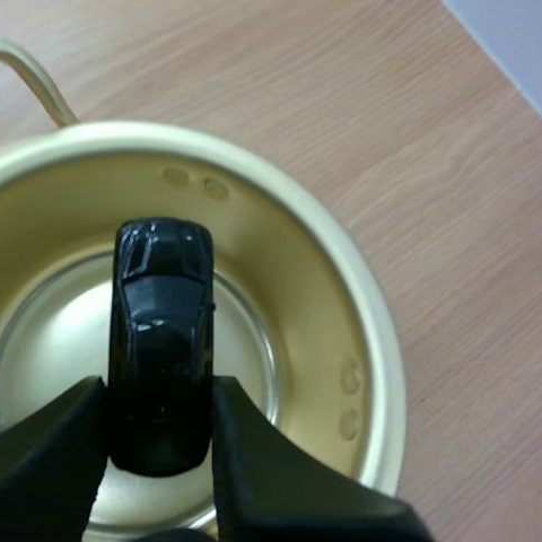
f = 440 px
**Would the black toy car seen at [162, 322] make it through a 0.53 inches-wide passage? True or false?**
False

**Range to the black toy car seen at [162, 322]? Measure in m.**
Depth: 0.11 metres.

